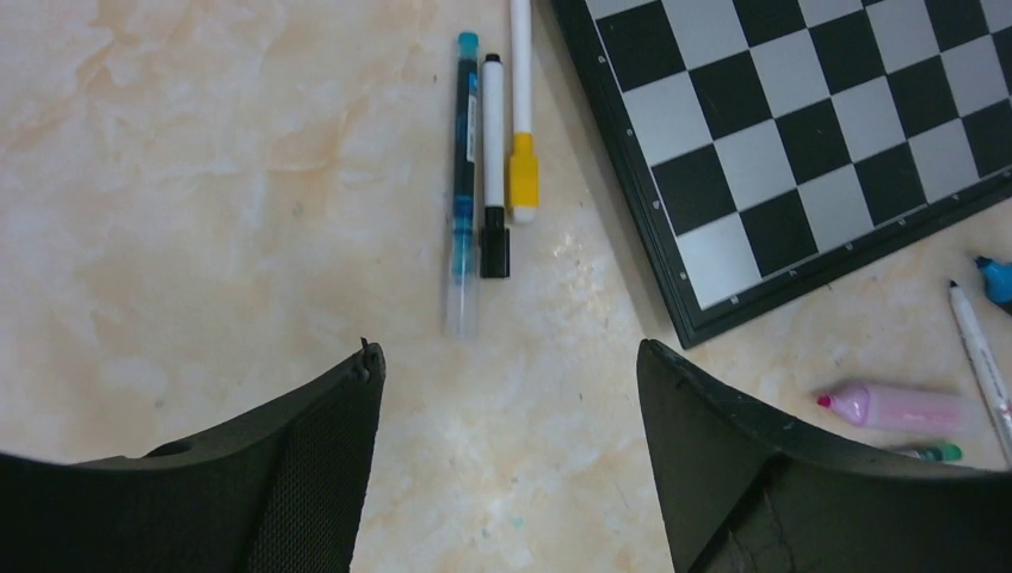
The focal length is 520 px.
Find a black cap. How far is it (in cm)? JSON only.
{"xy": [493, 238], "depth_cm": 23.6}
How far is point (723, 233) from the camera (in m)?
0.246
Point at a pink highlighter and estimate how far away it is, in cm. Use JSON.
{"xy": [876, 406], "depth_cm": 27.1}
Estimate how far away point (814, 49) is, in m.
0.255
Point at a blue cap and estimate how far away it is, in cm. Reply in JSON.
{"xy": [469, 38], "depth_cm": 23.7}
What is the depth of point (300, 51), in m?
0.228
